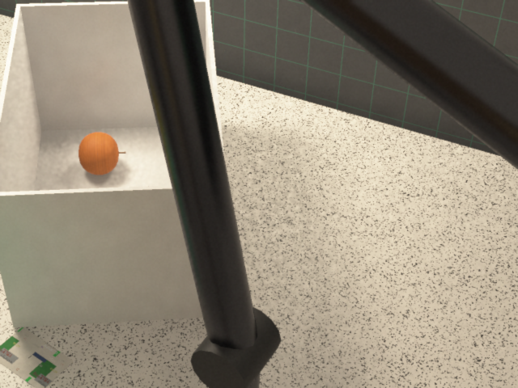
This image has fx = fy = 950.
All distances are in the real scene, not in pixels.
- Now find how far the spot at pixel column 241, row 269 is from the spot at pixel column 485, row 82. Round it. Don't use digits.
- Thirty-six centimetres
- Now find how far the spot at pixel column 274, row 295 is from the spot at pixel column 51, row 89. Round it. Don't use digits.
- Forty-six centimetres
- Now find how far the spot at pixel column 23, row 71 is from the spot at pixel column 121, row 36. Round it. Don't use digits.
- Fourteen centimetres
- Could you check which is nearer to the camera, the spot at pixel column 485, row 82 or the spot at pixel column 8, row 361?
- The spot at pixel column 485, row 82
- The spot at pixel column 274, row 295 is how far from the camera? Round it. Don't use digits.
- One hundred twenty centimetres
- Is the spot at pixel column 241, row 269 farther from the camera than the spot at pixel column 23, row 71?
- No
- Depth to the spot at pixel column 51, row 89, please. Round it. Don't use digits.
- One hundred thirty-eight centimetres
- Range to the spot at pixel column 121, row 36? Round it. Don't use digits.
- One hundred thirty-three centimetres
